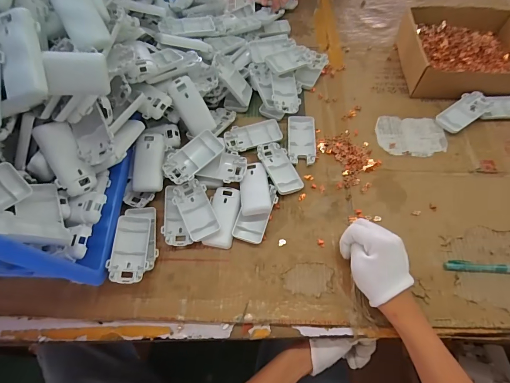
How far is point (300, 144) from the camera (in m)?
0.536
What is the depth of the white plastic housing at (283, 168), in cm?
51.3
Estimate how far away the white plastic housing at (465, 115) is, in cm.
55.7
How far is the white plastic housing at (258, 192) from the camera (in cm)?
49.4
